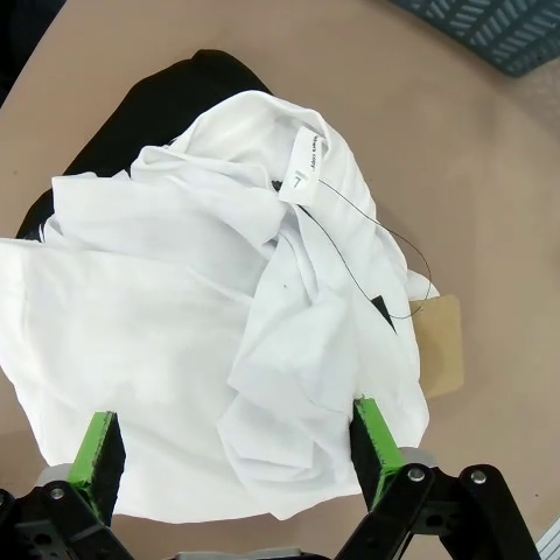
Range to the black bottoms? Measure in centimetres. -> 23.1 centimeters
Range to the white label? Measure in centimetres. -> 17.1 centimeters
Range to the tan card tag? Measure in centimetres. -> 20.5 centimeters
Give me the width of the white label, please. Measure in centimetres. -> 1.3 centimeters
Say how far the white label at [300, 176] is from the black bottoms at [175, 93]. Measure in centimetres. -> 10.8 centimeters
